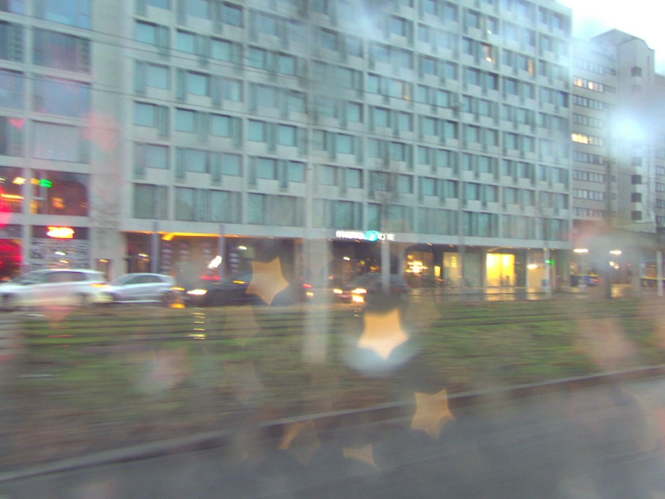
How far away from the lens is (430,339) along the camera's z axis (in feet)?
32.3

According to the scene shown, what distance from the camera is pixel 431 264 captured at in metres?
50.8

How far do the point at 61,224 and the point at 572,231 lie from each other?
5346 centimetres

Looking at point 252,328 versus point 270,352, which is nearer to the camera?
point 270,352

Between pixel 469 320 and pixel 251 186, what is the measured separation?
2953 centimetres

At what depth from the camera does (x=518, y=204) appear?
57344mm

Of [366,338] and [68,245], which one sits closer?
[366,338]

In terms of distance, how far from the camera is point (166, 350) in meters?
7.70

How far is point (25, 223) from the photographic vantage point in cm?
3337

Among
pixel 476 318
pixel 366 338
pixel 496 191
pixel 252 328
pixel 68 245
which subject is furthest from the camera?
pixel 496 191

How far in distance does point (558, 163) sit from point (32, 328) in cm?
6117

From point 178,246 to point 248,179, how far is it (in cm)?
1176

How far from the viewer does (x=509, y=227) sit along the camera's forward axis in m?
56.4

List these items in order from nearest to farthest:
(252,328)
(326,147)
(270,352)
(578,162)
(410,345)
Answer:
(326,147)
(270,352)
(410,345)
(252,328)
(578,162)

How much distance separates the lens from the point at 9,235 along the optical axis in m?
33.0

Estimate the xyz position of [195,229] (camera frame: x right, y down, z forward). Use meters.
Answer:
(-10.46, -1.44, 38.37)

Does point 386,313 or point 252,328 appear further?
point 386,313

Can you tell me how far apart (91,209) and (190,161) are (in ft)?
26.0

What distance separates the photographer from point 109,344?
7629 mm

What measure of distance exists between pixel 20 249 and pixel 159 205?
31.6 feet

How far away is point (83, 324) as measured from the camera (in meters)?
10.9

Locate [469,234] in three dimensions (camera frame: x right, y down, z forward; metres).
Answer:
(13.72, -1.37, 53.11)

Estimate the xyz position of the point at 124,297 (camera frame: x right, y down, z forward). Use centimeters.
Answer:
(-996, 217, 2383)
